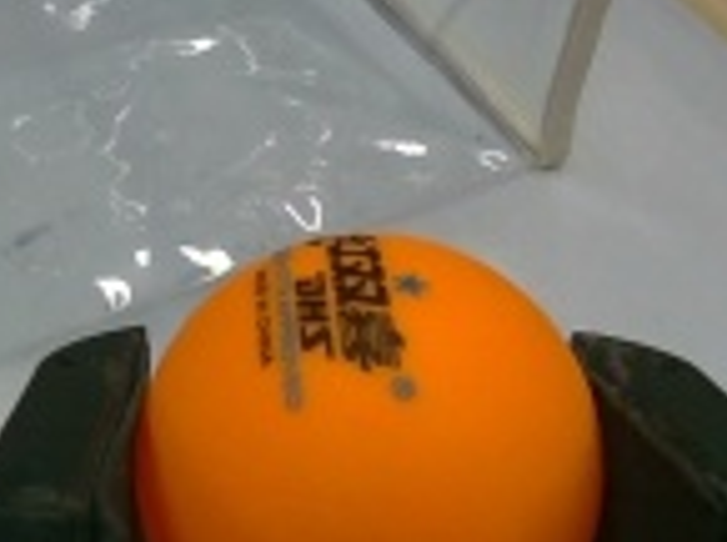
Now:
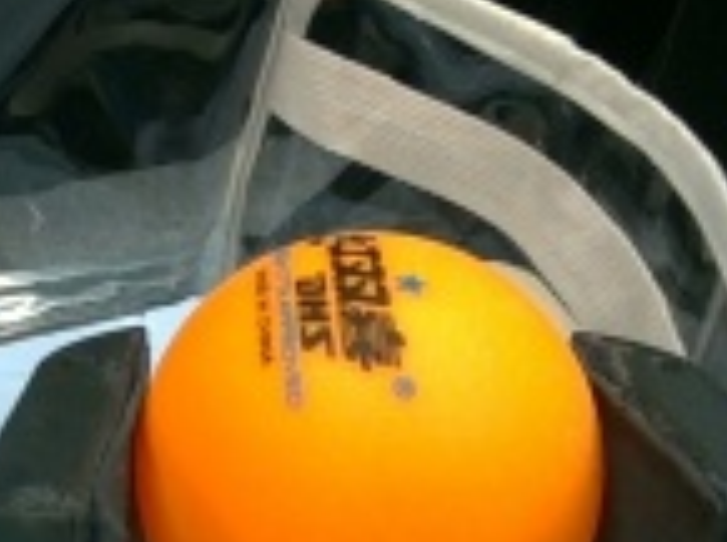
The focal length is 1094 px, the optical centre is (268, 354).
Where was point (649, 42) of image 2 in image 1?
out of view
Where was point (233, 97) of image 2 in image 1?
out of view
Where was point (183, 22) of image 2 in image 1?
out of view
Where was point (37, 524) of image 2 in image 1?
on the gripper
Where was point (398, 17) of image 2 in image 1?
out of view
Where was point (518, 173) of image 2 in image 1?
out of view
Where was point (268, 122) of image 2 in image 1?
out of view
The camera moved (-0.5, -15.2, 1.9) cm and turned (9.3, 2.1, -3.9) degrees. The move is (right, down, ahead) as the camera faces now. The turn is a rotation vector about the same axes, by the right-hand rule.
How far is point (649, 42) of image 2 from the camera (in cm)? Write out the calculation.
In image 1: out of view, so can't triangulate
Estimated depth ≈ 140.0 cm
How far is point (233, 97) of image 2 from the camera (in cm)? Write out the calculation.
In image 1: out of view, so can't triangulate
Estimated depth ≈ 32.5 cm
